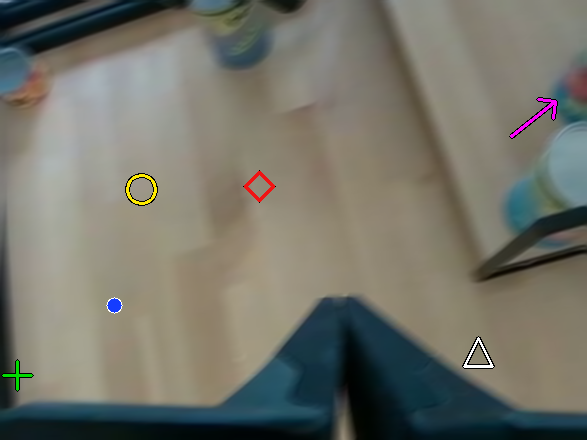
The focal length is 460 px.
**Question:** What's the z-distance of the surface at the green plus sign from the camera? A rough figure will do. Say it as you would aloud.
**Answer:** Forty-eight centimetres.

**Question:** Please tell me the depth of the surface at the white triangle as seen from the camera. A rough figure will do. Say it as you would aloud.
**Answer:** Forty-one centimetres.

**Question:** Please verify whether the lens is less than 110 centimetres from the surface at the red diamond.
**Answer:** Yep.

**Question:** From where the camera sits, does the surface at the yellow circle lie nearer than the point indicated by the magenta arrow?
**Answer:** Nope.

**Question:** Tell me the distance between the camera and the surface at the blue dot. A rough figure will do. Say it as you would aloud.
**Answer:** Forty-eight centimetres.

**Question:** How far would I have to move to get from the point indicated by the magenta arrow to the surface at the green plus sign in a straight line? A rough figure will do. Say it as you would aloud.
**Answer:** Sixty centimetres.

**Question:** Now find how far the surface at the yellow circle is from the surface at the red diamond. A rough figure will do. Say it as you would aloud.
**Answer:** Fourteen centimetres.

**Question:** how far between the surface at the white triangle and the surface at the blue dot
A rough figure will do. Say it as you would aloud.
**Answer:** Thirty-six centimetres.

